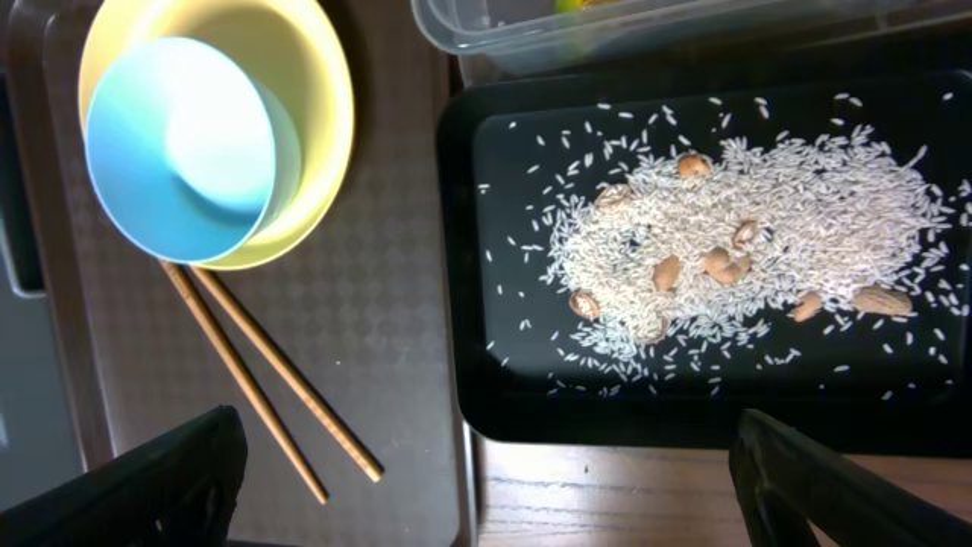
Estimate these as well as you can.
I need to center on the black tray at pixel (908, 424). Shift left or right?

right

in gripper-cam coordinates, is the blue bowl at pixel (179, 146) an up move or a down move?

up

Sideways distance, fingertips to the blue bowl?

196 mm to the left

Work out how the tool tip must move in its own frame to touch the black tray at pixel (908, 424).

220 mm to the right, 106 mm down, 127 mm forward

